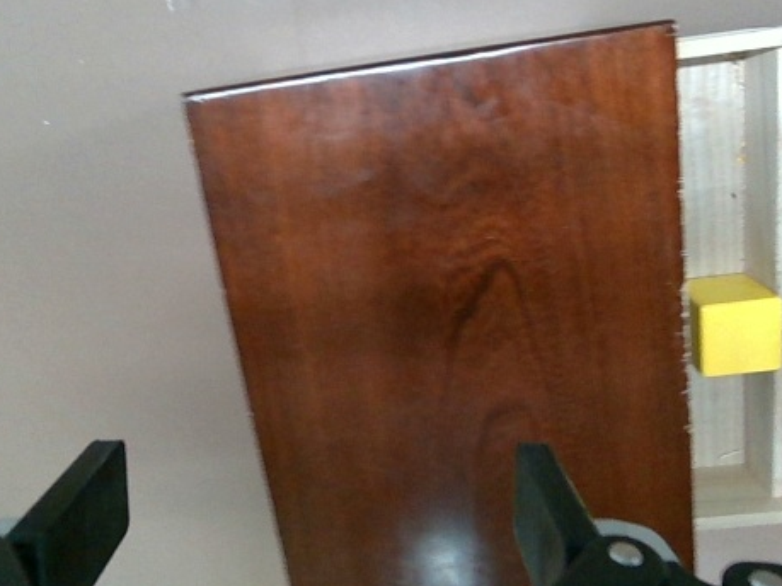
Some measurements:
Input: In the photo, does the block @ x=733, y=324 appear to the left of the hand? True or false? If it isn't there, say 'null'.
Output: False.
